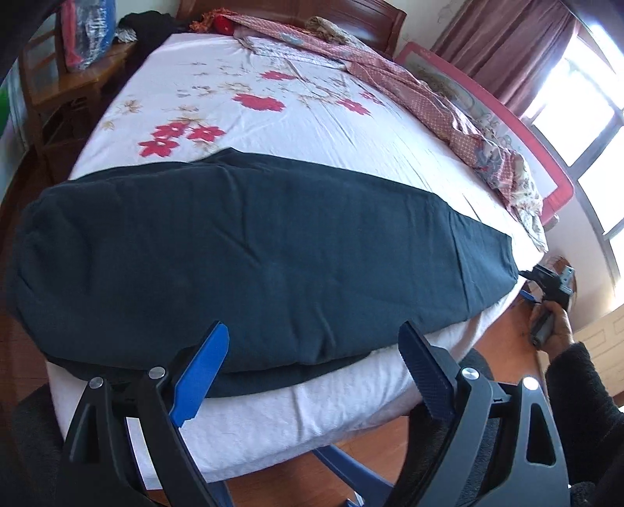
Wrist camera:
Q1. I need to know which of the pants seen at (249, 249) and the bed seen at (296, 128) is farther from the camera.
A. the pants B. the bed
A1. B

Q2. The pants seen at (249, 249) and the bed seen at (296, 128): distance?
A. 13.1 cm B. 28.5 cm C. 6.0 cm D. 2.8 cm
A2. B

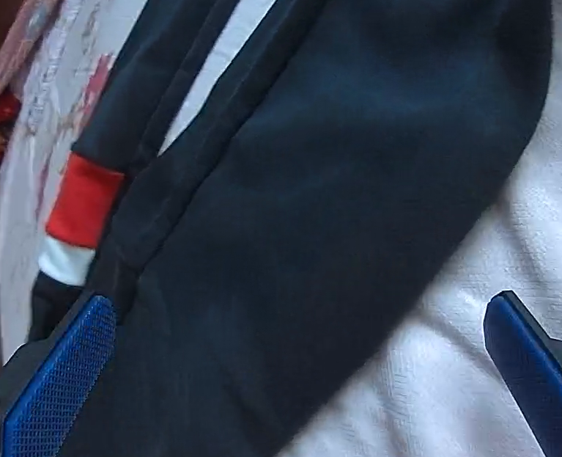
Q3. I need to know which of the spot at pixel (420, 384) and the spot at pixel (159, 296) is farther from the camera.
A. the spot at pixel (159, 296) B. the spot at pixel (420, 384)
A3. A

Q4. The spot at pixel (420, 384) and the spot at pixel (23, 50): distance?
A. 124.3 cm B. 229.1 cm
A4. A

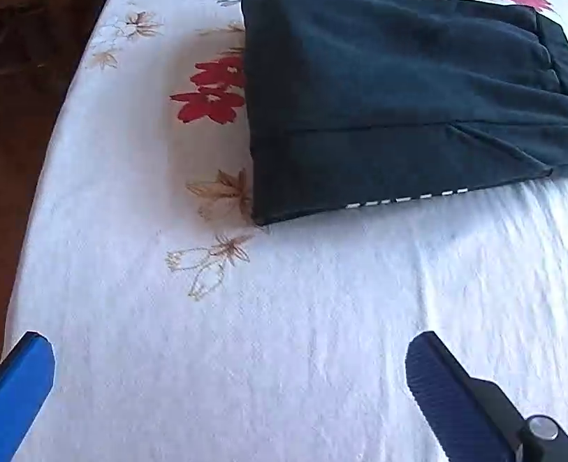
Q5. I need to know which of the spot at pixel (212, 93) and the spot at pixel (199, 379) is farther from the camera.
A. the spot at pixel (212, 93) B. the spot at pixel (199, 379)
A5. A

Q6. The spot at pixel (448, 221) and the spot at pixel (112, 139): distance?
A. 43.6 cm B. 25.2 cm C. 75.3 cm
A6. B

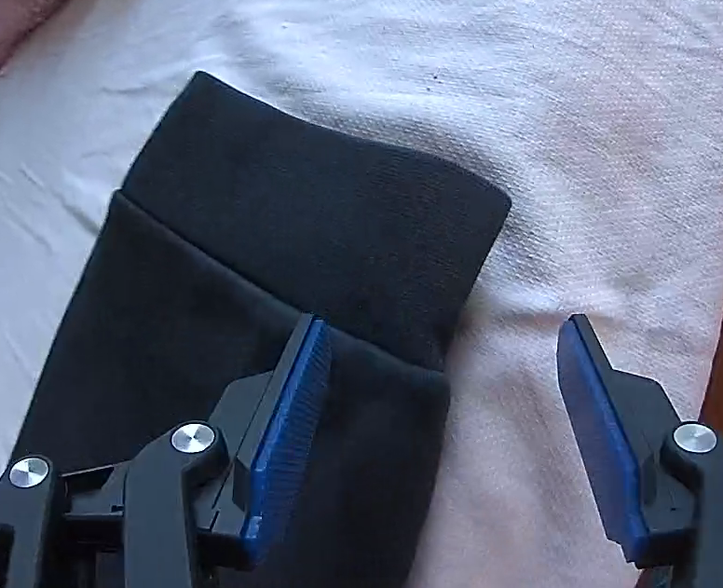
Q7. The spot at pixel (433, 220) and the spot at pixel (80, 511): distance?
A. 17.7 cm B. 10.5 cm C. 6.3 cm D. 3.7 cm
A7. B

